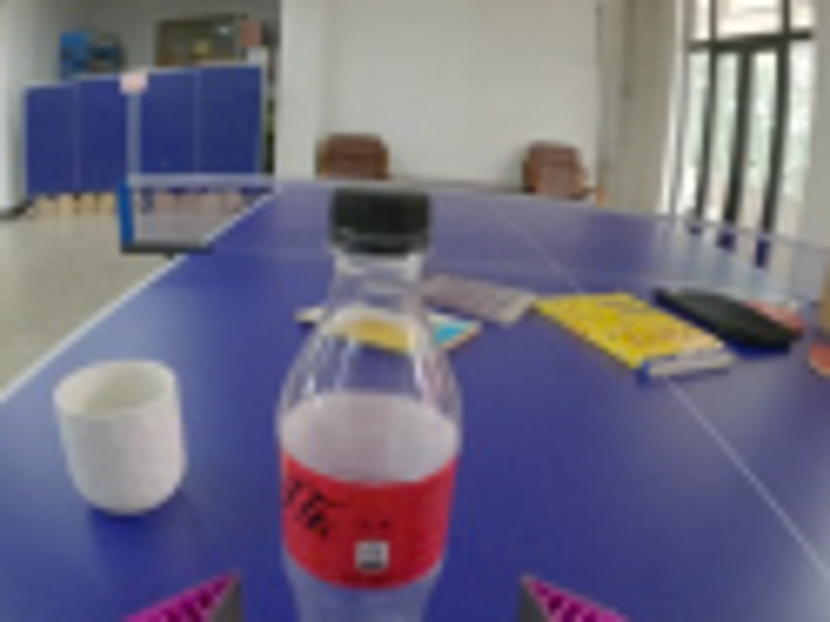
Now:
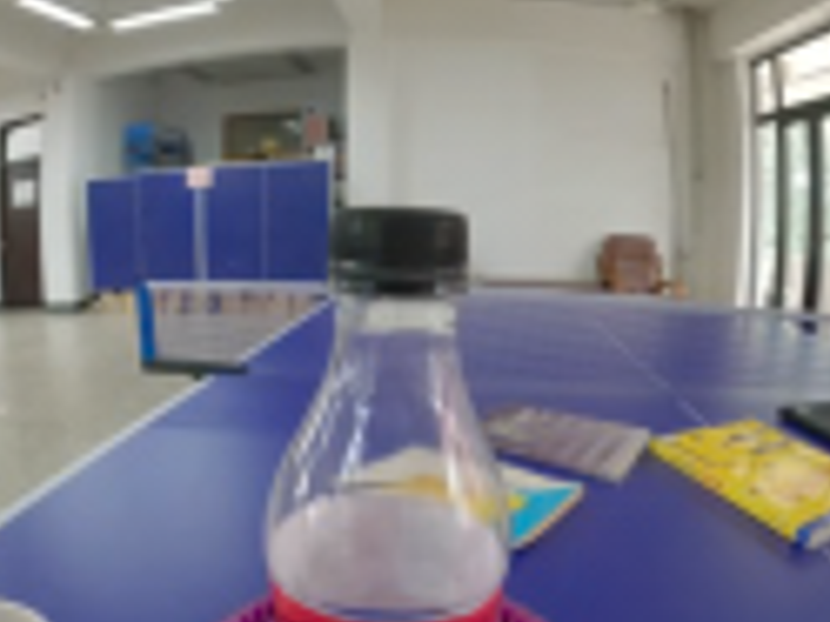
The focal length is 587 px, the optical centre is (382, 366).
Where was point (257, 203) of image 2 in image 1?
[191, 106]
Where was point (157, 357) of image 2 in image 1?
[134, 241]
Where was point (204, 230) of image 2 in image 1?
[137, 133]
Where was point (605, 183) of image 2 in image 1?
[534, 95]
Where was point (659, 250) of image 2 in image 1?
[584, 160]
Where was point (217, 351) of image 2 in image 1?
[183, 234]
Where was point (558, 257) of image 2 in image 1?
[483, 161]
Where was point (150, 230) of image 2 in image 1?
[85, 135]
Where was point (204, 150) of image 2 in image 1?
[136, 55]
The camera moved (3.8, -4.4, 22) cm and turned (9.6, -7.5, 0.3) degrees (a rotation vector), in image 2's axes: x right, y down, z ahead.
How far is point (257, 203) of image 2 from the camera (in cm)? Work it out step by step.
In image 1: (191, 106)
Lens distortion: too large to triangulate
Estimated depth ≈ 610.9 cm
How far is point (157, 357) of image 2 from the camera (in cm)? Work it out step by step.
In image 1: (134, 241)
Lens distortion: too large to triangulate
Estimated depth ≈ 100.9 cm
